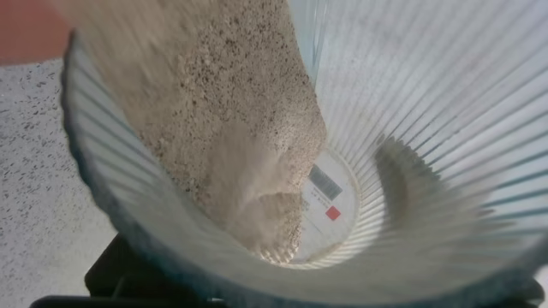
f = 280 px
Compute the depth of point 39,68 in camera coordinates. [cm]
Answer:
15.7
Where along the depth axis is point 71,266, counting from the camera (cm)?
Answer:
39.9
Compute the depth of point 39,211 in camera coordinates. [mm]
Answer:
243
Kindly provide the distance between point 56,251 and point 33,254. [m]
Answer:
0.046
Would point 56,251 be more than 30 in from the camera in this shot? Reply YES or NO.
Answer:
NO
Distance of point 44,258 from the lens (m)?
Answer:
0.306
